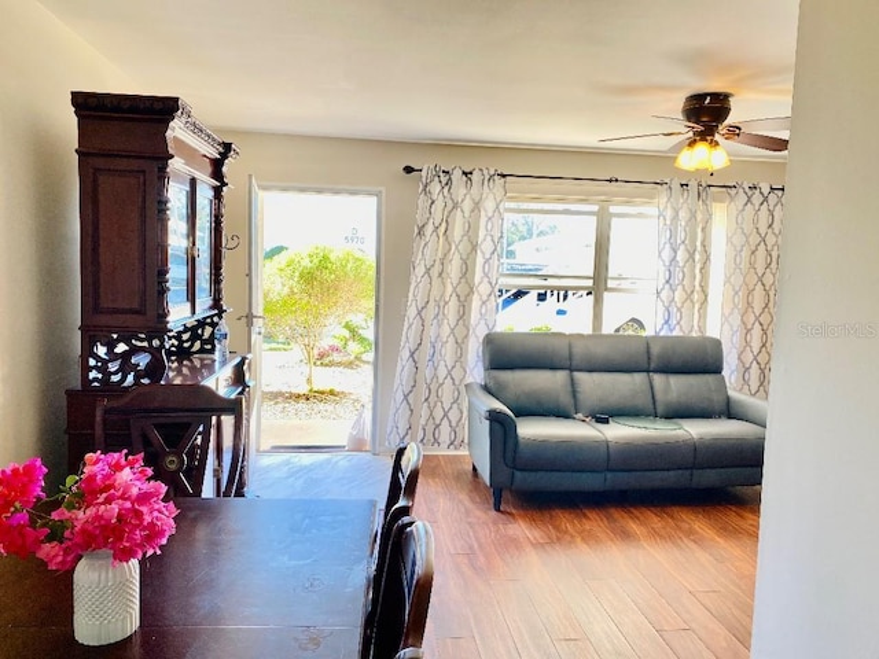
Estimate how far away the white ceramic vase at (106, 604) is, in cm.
113.5
